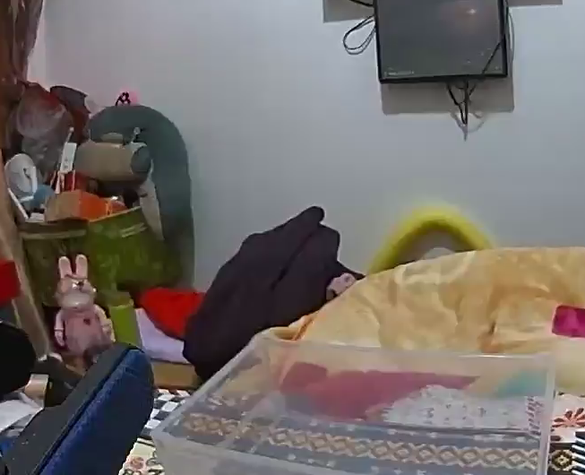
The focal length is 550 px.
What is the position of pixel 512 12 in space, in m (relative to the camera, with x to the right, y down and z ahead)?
(0.647, -0.674, 1.471)

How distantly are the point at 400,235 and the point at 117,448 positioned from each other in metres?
1.71

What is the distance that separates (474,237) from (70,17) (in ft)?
6.18

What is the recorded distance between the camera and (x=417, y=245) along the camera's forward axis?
1.76m

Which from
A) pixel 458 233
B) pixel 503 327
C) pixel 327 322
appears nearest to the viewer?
pixel 503 327

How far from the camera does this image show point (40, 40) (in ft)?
7.32

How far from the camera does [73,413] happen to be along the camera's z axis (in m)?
0.10

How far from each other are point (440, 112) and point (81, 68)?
4.959 feet

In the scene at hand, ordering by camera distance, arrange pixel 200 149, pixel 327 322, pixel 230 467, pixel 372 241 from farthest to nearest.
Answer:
pixel 200 149
pixel 372 241
pixel 327 322
pixel 230 467

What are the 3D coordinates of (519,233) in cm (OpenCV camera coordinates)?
(70.6, -0.7, 163.7)

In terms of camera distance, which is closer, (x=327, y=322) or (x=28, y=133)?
(x=327, y=322)

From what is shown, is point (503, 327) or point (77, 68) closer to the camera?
point (503, 327)

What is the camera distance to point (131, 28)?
203.2 cm

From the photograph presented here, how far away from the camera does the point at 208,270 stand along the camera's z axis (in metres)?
2.14

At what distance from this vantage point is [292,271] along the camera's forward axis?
3.714 feet

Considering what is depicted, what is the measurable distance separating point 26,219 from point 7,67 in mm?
693

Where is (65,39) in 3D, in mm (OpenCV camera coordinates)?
(-1025, -834, 2189)

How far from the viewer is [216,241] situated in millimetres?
2090

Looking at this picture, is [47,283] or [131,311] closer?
[131,311]

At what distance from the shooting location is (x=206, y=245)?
2.11 metres

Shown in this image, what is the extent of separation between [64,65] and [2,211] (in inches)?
29.72

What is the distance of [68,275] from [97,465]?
124.9 cm

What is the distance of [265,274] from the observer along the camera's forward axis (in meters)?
1.14
